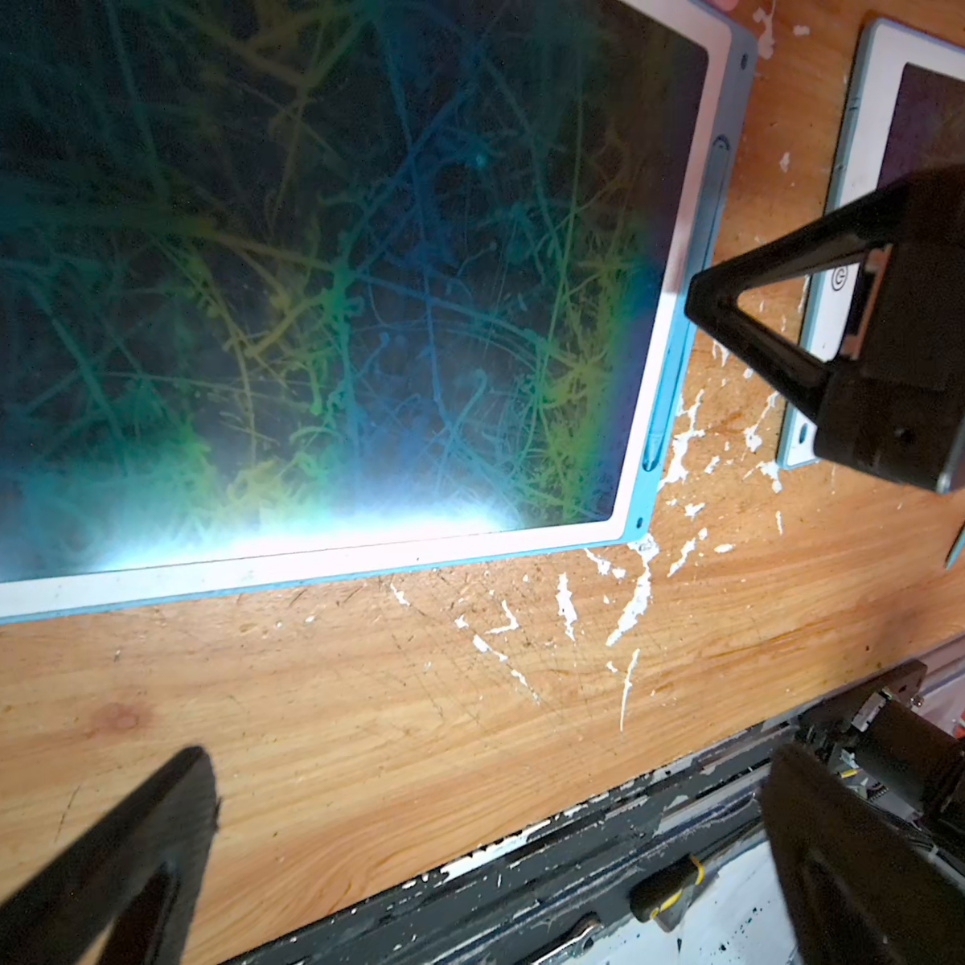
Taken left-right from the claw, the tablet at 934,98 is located 21.8 cm to the right.
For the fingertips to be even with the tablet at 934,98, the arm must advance 24.7 cm.
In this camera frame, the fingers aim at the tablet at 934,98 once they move up.
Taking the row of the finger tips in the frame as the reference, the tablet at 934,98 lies above it.
